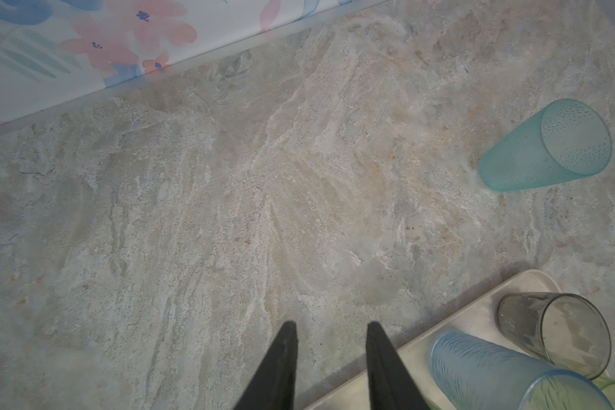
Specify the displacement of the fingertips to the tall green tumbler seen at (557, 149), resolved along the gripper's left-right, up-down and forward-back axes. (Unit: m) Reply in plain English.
Should be 0.227 metres right, 0.003 metres up and 0.185 metres forward.
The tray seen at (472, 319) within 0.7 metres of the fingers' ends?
yes
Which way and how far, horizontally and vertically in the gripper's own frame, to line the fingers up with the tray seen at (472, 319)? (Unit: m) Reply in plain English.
To line the gripper up with the tray seen at (472, 319) in its own frame, it should move 0.174 metres right and 0.196 metres down.
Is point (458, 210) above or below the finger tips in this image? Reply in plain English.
Point (458, 210) appears above the finger tips in the image.
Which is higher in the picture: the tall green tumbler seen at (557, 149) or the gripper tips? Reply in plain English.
In the picture, the tall green tumbler seen at (557, 149) appears higher than the gripper tips.
